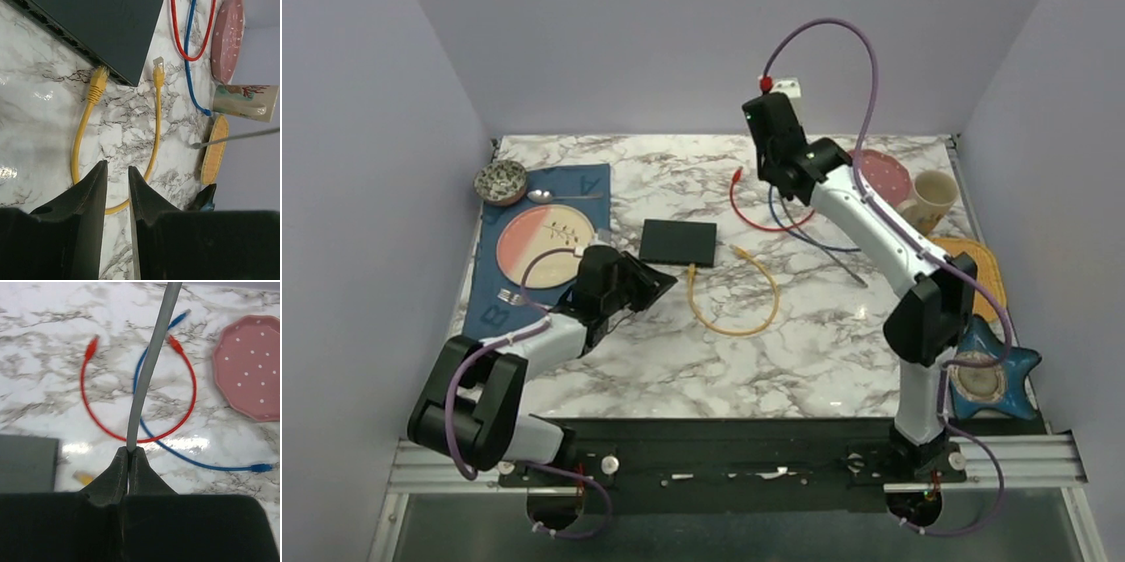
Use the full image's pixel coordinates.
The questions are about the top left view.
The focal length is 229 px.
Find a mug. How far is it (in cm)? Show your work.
Location: (245, 99)
Endpoints: (215, 92), (274, 104)
Apparent span = √((274 − 215)² + (104 − 92)²) = 60 px
Actual span ≈ 13.8 cm
Distance = focal length × actual span / apparent span = 229 × 13.8 / 60 = 52.7 cm
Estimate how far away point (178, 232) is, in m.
0.037
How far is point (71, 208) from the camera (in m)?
0.079
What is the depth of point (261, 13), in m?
0.667
